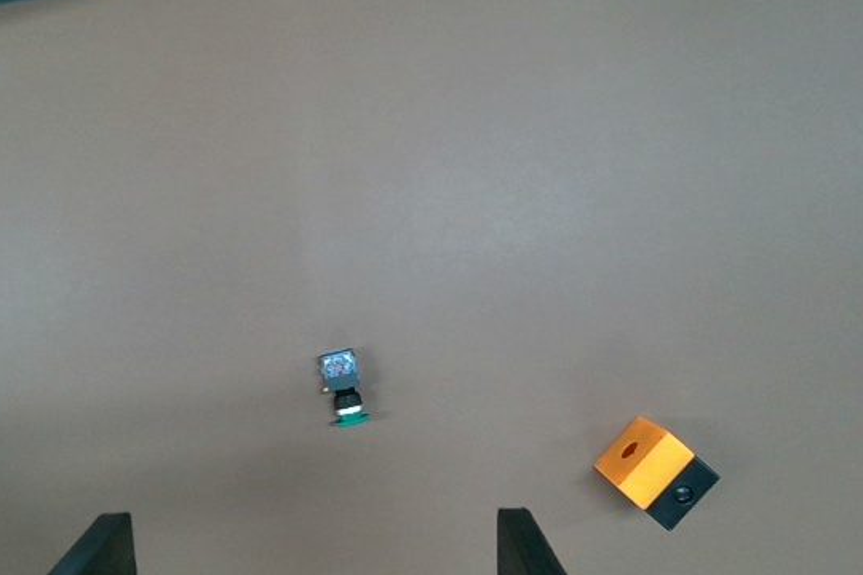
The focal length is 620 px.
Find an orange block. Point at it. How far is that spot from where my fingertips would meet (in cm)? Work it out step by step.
Where the fingertips would meet: pixel (316, 521), depth ≈ 16.4 cm
Orange block: pixel (643, 462), depth ≈ 57.6 cm
Forward = object depth - fingertip depth = 57.6 - 16.4 = 41.2 cm
Right of the fingertips ≈ 27.9 cm
Down from the fingertips ≈ 9.6 cm
Total distance = sqrt(forward^2 + right^2 + down^2) = sqrt(41.2^2 + 27.9^2 + 9.6^2) = 50.7 cm
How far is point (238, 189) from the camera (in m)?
0.667
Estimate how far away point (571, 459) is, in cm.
65.1
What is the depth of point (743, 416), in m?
0.637
